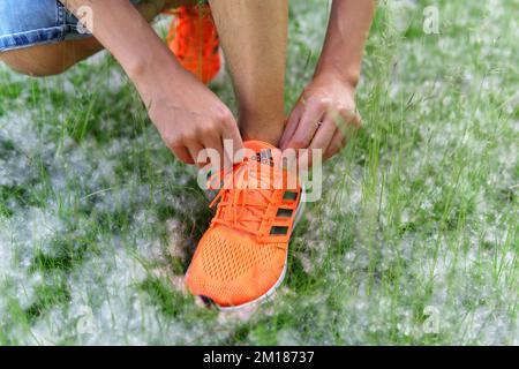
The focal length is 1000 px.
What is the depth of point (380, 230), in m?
1.21
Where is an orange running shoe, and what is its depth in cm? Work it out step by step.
Location: (247, 233)
Endpoints: (220, 308), (278, 149)
Size in pixels = sqrt((278 - 220)**2 + (308 - 149)**2) = 169 px
Physical size ~ 19.0 cm
Distance from the camera = focal length * physical size / size in pixels = 1000 * 19.0 / 169 = 112.4 cm
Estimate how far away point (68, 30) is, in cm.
117.4
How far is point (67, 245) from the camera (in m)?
1.16
